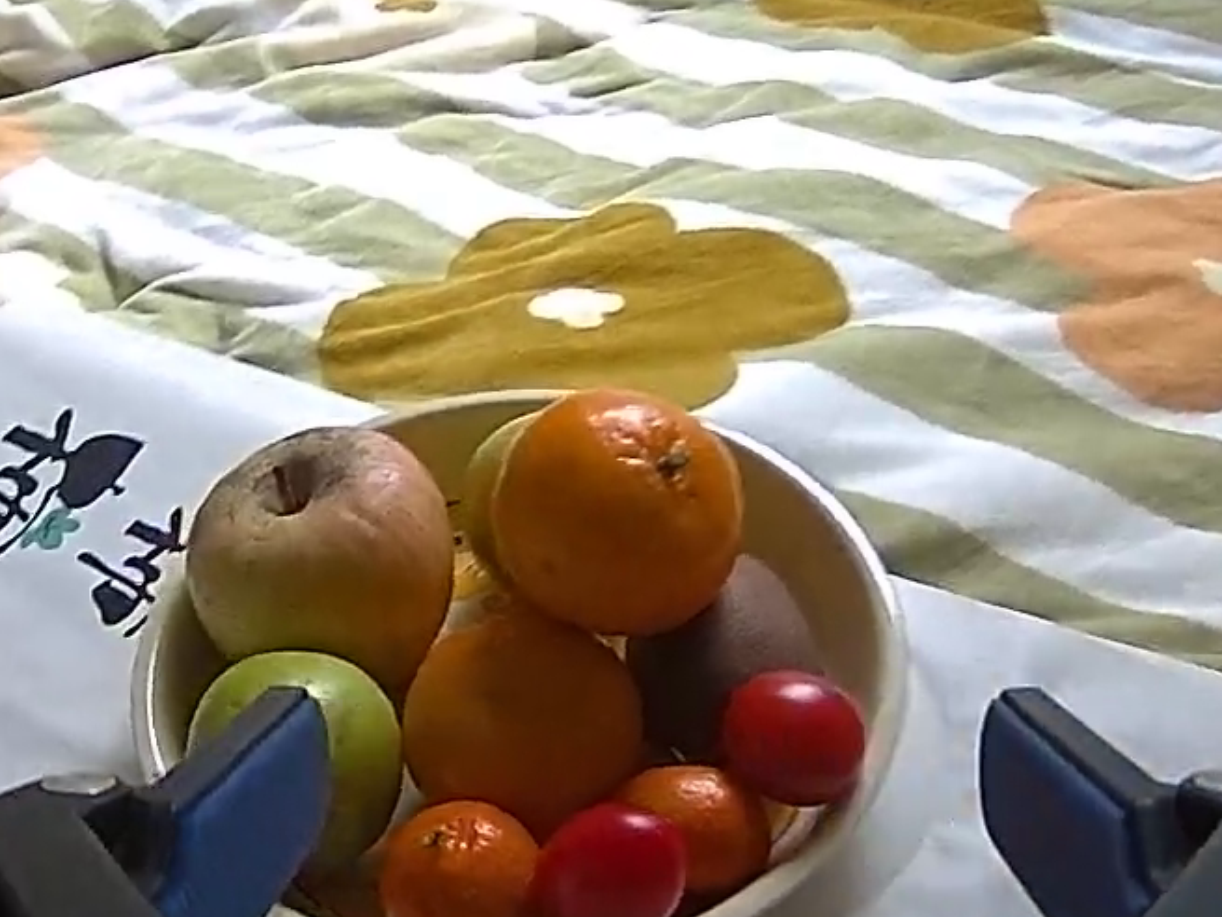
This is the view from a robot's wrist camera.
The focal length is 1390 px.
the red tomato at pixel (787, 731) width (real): 34 millimeters
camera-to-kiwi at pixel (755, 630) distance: 346 millimeters
